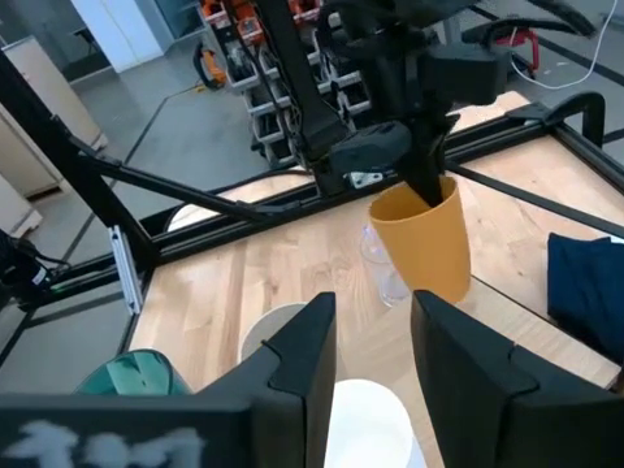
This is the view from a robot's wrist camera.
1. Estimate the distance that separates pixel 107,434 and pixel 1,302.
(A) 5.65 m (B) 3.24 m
(B)
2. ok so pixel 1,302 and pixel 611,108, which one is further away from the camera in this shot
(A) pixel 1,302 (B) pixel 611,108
(A)
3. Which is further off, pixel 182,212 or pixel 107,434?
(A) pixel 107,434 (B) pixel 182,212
(B)
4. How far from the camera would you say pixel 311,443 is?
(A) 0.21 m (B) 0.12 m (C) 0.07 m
(C)
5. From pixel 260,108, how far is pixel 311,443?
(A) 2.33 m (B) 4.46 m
(A)
